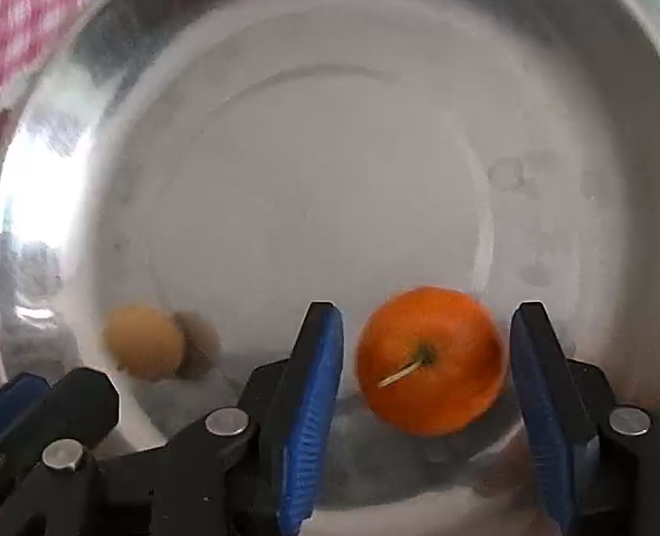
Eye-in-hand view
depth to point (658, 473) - 6.2 cm
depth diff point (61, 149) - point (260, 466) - 11.4 cm
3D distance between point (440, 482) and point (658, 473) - 9.2 cm
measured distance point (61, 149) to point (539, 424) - 18.8 cm
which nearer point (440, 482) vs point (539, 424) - point (539, 424)
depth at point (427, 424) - 12.9 cm
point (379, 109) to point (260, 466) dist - 12.7 cm
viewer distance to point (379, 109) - 17.3 cm
